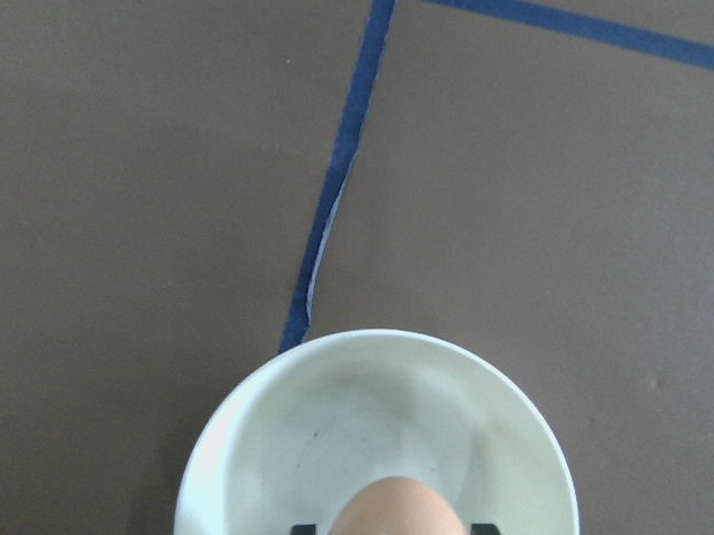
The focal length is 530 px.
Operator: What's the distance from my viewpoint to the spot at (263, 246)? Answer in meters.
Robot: 0.21 meters
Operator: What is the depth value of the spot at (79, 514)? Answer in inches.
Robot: 8 inches
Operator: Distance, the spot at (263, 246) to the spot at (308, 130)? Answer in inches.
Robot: 2 inches
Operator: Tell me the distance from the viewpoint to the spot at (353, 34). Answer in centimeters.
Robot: 22 centimeters
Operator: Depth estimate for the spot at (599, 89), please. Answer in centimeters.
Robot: 22 centimeters
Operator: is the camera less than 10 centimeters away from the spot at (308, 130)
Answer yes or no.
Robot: no
